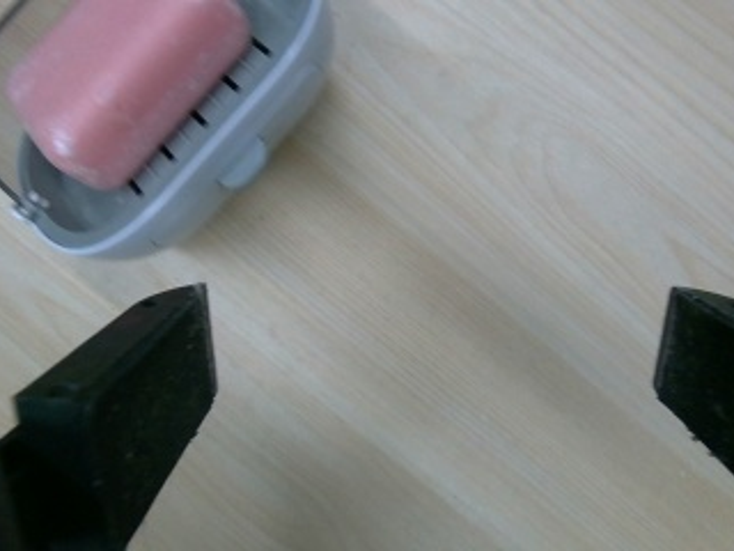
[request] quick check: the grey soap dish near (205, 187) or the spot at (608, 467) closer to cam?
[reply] the grey soap dish near (205, 187)
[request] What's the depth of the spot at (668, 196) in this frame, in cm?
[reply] 20.7cm
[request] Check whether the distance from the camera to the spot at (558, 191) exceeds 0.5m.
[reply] nope
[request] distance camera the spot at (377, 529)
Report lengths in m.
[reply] 0.218m
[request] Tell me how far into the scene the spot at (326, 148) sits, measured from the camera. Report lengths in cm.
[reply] 21.5cm
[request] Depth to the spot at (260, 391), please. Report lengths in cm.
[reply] 21.9cm
